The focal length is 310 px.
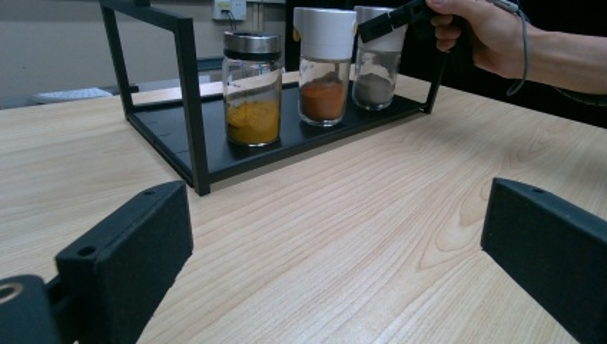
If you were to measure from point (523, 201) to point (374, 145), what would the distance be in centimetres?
32.8

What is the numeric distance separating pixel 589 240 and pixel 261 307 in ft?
0.529

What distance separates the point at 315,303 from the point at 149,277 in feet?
0.459

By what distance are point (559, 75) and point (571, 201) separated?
0.489 ft

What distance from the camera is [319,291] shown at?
0.199 metres

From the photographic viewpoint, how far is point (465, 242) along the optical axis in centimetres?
25.3

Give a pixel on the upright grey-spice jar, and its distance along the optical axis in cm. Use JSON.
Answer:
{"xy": [371, 68], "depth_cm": 45.6}

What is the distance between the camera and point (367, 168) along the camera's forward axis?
352 millimetres

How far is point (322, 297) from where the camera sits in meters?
0.196

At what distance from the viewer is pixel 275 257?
221 mm

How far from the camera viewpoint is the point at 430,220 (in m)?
0.276

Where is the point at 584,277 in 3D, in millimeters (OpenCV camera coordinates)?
(63, 23, 68)

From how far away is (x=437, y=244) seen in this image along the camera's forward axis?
24.9 cm

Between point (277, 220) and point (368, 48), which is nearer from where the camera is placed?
point (277, 220)

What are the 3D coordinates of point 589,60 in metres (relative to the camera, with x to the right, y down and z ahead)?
(0.317, -0.122, 0.340)

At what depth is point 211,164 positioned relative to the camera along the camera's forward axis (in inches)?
12.25

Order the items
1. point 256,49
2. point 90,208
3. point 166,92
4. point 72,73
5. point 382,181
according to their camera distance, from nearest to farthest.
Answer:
point 90,208
point 256,49
point 382,181
point 166,92
point 72,73

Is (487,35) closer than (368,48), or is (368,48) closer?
(487,35)
